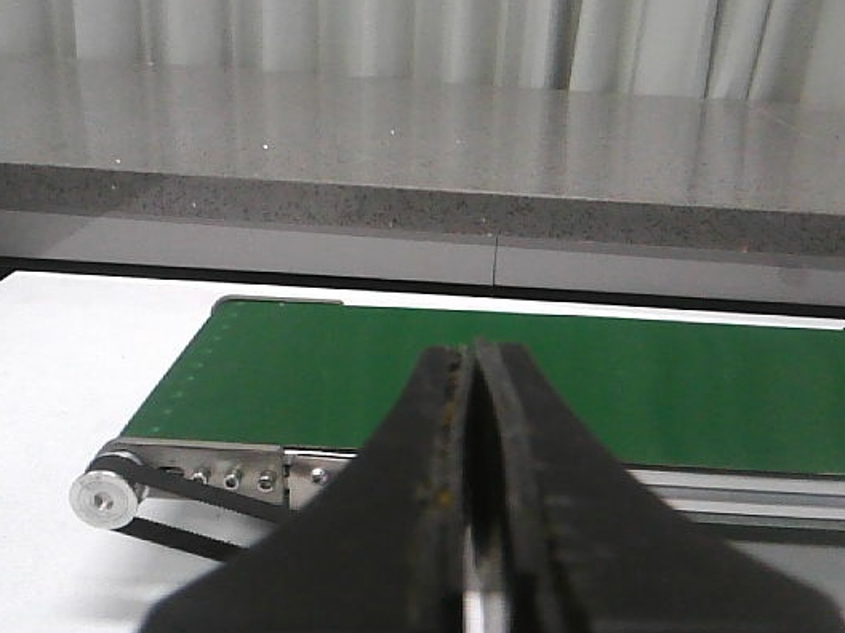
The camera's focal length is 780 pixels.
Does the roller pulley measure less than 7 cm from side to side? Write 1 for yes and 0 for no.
1

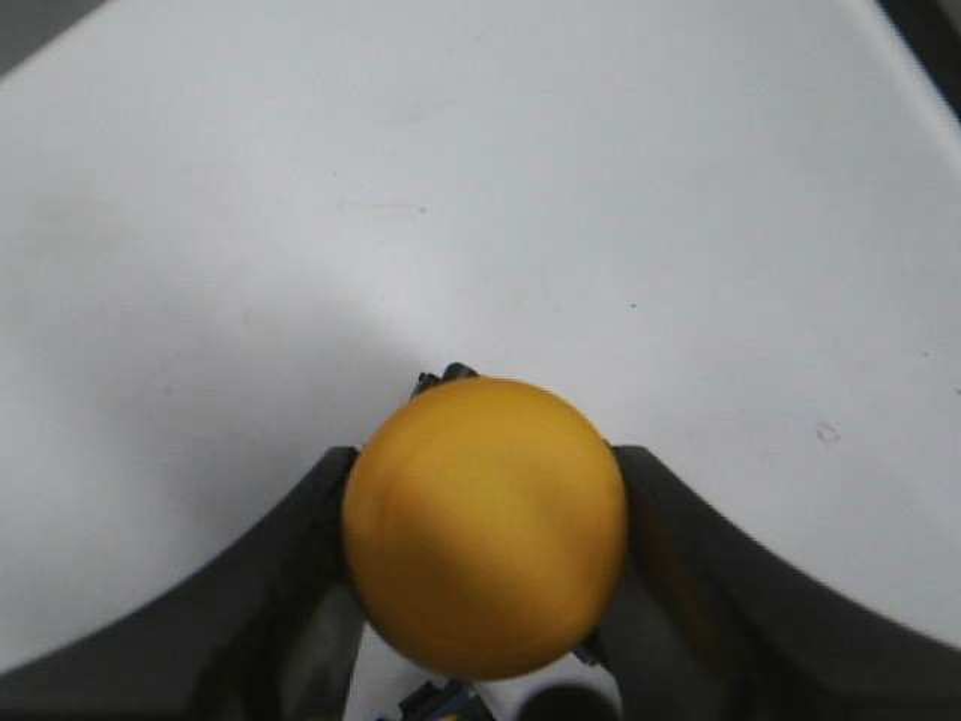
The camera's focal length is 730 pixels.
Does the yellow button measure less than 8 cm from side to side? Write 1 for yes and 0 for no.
1

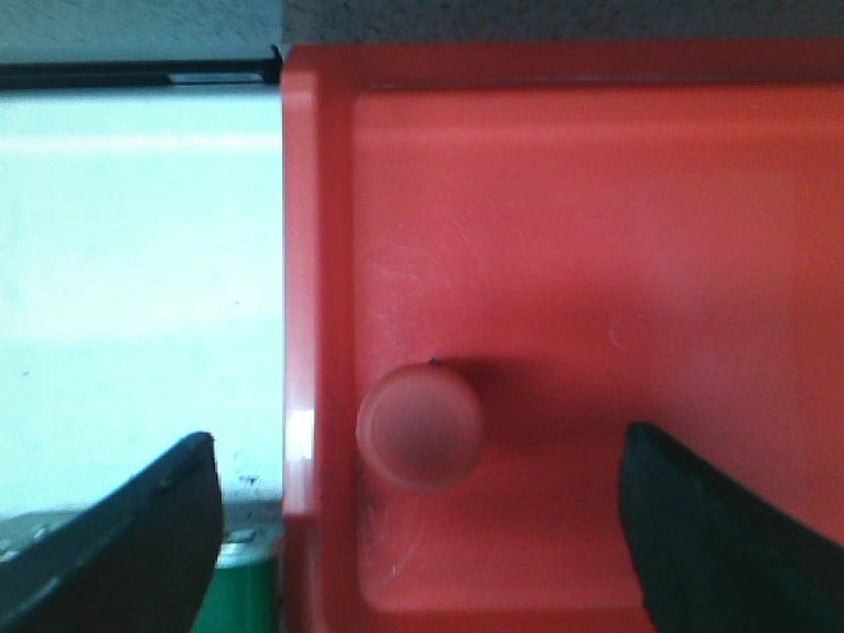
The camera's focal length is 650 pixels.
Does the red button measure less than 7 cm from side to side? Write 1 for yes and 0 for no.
1

